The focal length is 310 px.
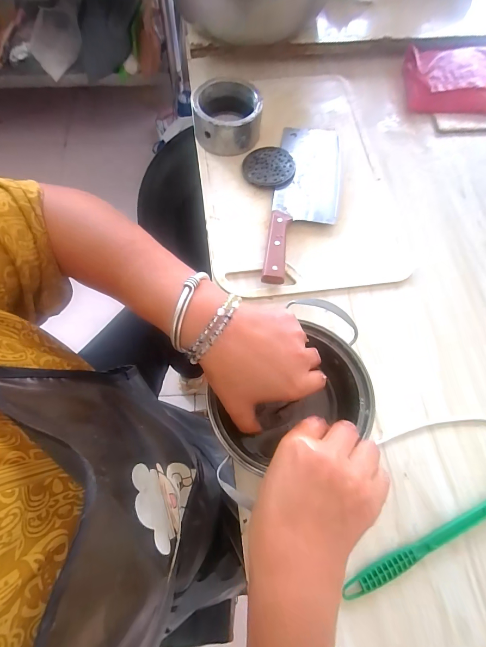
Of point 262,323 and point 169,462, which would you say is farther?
point 169,462

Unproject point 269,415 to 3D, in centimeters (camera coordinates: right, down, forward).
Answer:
(2.5, 9.3, 29.6)

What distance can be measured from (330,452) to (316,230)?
0.34 m

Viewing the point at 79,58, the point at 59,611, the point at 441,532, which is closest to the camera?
the point at 59,611

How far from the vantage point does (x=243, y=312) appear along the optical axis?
0.26 meters

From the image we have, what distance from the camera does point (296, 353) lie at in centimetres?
25.5

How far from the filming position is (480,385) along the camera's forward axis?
0.39 m

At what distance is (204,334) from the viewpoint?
0.774ft

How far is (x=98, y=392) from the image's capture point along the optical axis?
276 mm

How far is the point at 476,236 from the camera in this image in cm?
47.3

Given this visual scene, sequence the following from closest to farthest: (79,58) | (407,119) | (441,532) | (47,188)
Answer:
(47,188), (441,532), (407,119), (79,58)

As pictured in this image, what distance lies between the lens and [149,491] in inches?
10.64

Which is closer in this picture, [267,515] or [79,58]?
[267,515]

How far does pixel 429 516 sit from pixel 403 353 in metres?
0.19

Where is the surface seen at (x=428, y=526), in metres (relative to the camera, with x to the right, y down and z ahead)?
(0.197, 0.220, 0.320)

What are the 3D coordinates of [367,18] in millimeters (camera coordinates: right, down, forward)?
(221, -542, 627)

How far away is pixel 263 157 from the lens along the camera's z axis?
51.2 cm

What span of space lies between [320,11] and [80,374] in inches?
27.01

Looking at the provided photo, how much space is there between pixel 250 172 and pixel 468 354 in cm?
39.9

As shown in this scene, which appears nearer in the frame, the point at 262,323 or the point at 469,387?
the point at 262,323

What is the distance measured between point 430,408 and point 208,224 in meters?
0.38

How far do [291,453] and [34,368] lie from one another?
0.688ft

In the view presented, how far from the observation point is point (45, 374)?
241 millimetres
